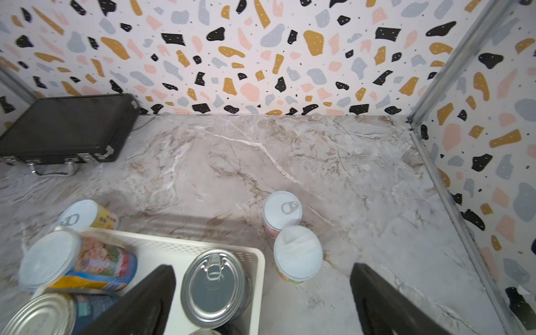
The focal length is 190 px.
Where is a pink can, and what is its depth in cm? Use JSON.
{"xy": [283, 211], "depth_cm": 35.5}
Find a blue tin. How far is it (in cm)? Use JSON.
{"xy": [214, 286], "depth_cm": 25.3}
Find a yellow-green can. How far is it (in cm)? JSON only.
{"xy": [298, 255], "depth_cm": 28.9}
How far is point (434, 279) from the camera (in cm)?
33.8
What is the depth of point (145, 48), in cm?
48.2
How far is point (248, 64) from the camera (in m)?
0.50
